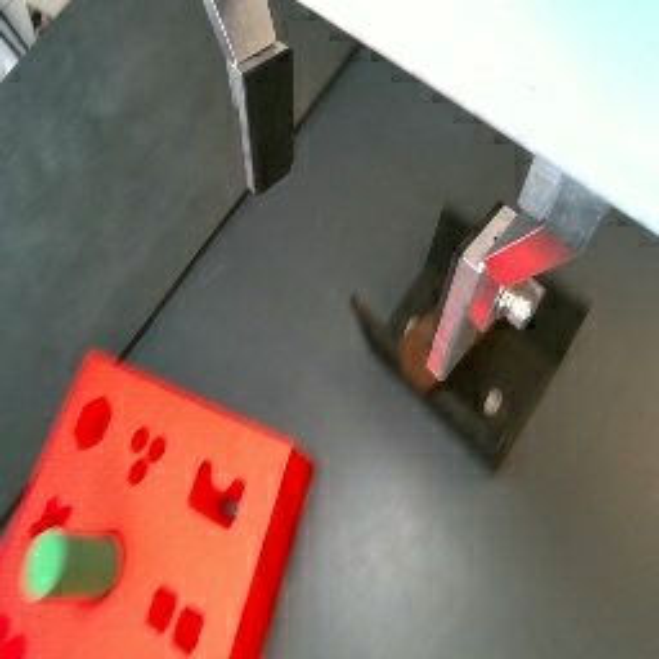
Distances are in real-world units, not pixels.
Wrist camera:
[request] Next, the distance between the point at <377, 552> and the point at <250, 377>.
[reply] Straight line: 0.162 m.
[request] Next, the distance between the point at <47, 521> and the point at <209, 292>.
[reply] Straight line: 0.210 m.
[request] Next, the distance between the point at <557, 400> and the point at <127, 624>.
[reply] Straight line: 0.332 m.
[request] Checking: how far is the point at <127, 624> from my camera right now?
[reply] About 0.285 m.
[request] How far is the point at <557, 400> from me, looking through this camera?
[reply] It's 0.289 m away.
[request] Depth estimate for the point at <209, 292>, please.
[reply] The camera is 0.426 m from the point at <209, 292>.
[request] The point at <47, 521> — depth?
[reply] It's about 0.342 m away.
